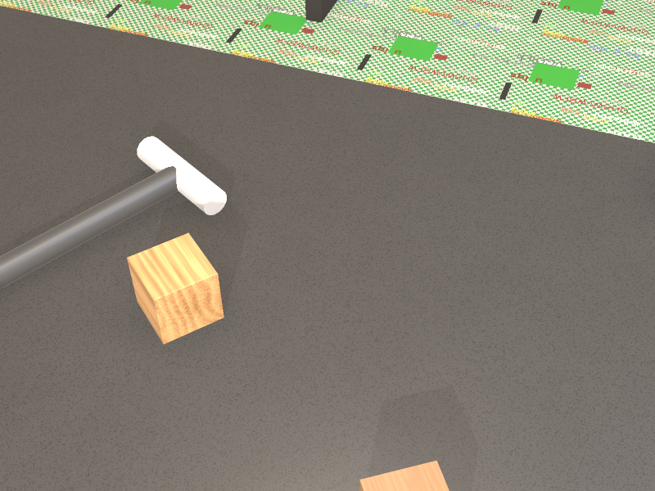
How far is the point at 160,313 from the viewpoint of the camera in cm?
73.2

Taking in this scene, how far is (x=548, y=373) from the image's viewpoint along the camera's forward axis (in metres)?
0.732

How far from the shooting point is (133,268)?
74.6cm

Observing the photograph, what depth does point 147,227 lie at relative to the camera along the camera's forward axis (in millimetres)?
857

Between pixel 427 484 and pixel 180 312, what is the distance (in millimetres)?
252

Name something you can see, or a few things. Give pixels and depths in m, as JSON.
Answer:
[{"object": "block", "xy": [176, 287], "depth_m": 0.728}, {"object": "hammer", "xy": [117, 209], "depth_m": 0.844}]

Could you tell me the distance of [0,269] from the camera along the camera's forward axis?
0.789 m

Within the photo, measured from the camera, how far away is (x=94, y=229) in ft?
2.734

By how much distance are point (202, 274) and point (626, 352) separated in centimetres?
34.6

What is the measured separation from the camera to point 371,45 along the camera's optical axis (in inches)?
91.29

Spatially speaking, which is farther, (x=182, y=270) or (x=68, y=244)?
(x=68, y=244)

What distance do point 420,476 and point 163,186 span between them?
1.297ft

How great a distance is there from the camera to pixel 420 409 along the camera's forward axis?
2.328 feet

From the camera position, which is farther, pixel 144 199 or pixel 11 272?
pixel 144 199

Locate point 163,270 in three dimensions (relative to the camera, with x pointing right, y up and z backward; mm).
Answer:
(-131, -20, -742)

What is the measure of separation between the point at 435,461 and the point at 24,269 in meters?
0.401

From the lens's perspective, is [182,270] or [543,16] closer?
[182,270]

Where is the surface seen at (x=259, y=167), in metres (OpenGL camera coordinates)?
(-0.067, 0.077, -0.917)
